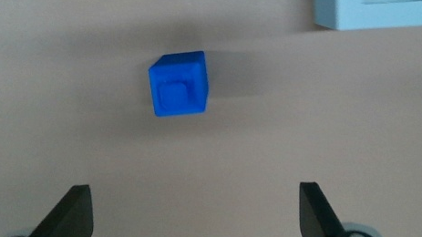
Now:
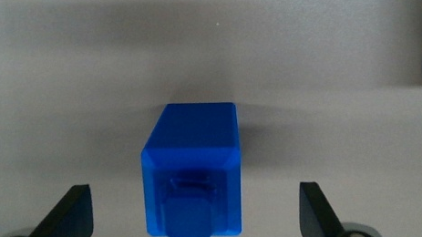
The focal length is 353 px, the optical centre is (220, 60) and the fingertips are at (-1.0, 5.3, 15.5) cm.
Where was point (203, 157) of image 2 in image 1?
[182, 69]
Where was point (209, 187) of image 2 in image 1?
[186, 83]
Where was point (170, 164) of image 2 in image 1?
[165, 76]
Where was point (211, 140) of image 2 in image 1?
[187, 62]
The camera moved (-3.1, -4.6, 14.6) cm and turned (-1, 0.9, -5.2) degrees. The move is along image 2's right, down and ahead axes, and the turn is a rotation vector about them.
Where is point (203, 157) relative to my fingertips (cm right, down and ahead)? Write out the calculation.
Match in image 1: (182, 69)
Lens distortion: small
Without the rotation = (182, 69) rotated by (1, -0.9, 5.2) degrees = (176, 59)
Shift in y = 59 - 157 = -98 px
Pixels from centre = 59 - 60 = -1 px
Depth = (focal length × move down - pixels from centre × move ahead) / shift = (353 × (-4.6) - (-1) × 14.6) / (-98) = (-1623.8 - (-14.6)) / (-98) = -1609.2 / (-98) = 16.4 cm
Right of the camera = (x - centre x) × depth / focal length = (203 - 220) × 16.4 / 353 = -0.8 cm
Down from the camera = (y - centre y) × depth / focal length = (157 - 60) × 16.4 / 353 = 4.5 cm
Offset = (right, down, depth) - fingertips = (-0.8, 4.5, 16.4) - (-1.0, 5.3, 15.5) = (0.2, -0.8, 0.9) cm
If I closed now, would that point be between the fingertips? maybe
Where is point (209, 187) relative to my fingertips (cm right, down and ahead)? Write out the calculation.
Match in image 1: (186, 83)
Lens distortion: small
Without the rotation = (186, 83) rotated by (1, -0.9, 5.2) degrees = (179, 73)
Shift in y = 73 - 187 = -114 px
Pixels from centre = 73 - 60 = 13 px
Depth = (focal length × move down - pixels from centre × move ahead) / shift = (353 × (-4.6) - 13 × 14.6) / (-114) = (-1623.8 - 189.8) / (-114) = -1813.6 / (-114) = 15.9 cm
Right of the camera = (x - centre x) × depth / focal length = (209 - 220) × 15.9 / 353 = -0.5 cm
Down from the camera = (y - centre y) × depth / focal length = (187 - 60) × 15.9 / 353 = 5.7 cm
Offset = (right, down, depth) - fingertips = (-0.5, 5.7, 15.9) - (-1.0, 5.3, 15.5) = (0.5, 0.4, 0.4) cm
If I closed now, would that point be between the fingertips? yes
